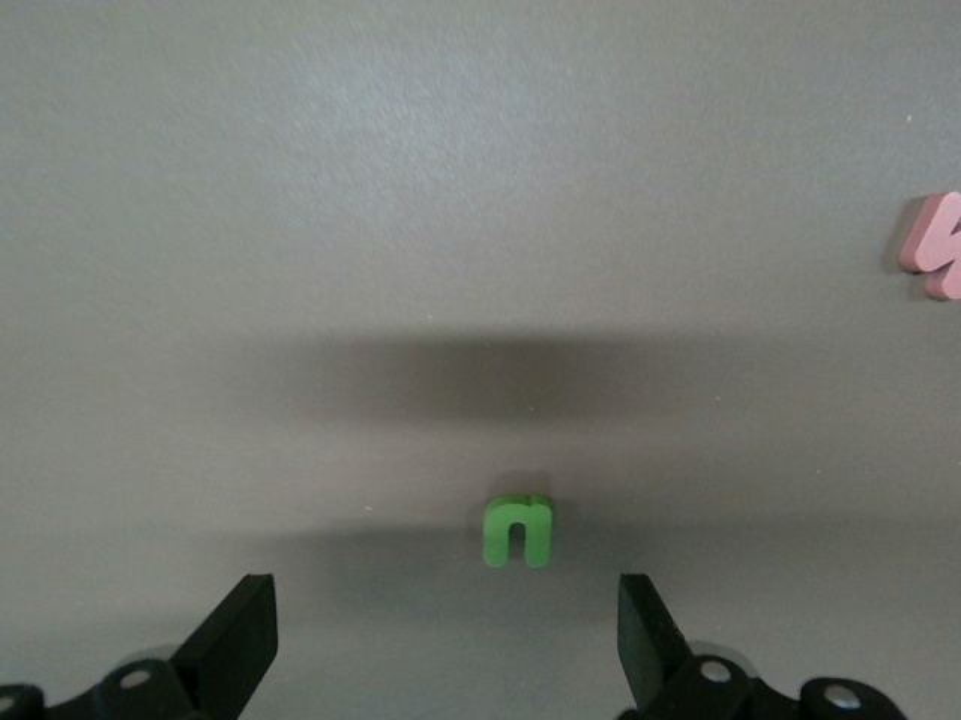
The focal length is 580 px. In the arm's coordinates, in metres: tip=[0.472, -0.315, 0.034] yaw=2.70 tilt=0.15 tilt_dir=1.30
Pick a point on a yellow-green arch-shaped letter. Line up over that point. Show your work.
Yellow-green arch-shaped letter: pixel (508, 510)
Where the gripper would land: (452, 515)
Error right in the picture ≈ 0.019 m
Error up in the picture ≈ 0.005 m
Picture right, in the arm's axes = (cos(yaw), sin(yaw)) = (cos(2.70), sin(2.70)) = (-0.904, 0.427)
Picture up, in the arm's axes = (-sin(yaw), cos(yaw)) = (-0.427, -0.904)
Move = error right * picture right + error up * picture up = 0.019 * (-0.904, 0.427) + 0.005 * (-0.427, -0.904) = (-0.019, 0.004) m
Goal = tip + move = (0.472, -0.315) + (-0.019, 0.004) = (0.453, -0.311) m
Distance to move = sqrt((-0.019)^2 + 0.004^2) = 0.019 m
Lined up already (within 0.02 m)? 0.019 < 0.02, so yes
